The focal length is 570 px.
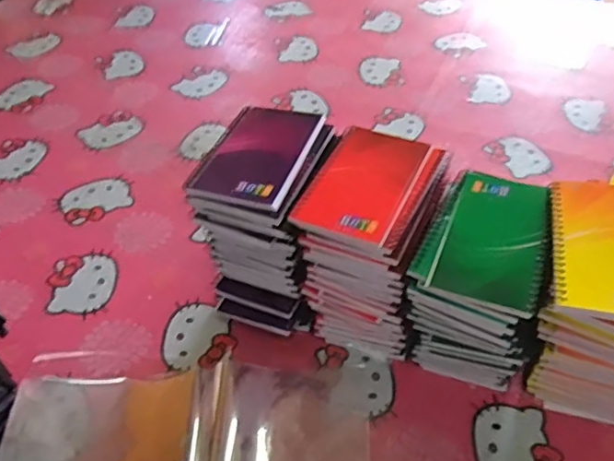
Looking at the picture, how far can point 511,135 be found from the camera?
76.1 cm

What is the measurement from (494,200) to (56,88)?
2.388 feet

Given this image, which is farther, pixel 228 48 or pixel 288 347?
pixel 228 48

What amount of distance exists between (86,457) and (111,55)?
26.22 inches

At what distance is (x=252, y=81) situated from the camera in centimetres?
90.6

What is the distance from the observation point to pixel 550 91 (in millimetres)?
820

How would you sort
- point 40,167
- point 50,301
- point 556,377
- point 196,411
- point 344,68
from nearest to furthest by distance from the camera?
1. point 556,377
2. point 196,411
3. point 50,301
4. point 40,167
5. point 344,68

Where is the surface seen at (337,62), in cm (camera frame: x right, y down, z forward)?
(5.1, -27.1, 93.2)

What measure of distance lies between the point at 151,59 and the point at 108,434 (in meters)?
0.639

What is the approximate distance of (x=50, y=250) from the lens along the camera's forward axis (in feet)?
2.281

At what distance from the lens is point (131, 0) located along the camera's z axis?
111.9cm

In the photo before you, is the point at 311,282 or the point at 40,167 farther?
the point at 40,167

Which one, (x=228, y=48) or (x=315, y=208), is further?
(x=228, y=48)

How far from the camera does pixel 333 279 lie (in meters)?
0.510

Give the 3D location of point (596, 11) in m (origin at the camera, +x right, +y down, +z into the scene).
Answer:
(0.515, -0.390, 0.974)

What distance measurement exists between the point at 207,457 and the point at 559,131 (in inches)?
24.04

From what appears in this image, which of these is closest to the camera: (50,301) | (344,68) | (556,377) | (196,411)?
(556,377)

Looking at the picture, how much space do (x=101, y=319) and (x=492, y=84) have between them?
0.625m

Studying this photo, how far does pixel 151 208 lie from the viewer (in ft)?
2.382

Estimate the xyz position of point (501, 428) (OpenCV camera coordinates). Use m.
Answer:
(0.174, 0.177, 0.494)

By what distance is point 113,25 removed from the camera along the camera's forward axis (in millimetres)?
1050

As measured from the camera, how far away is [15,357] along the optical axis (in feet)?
1.900

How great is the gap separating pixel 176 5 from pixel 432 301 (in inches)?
33.60
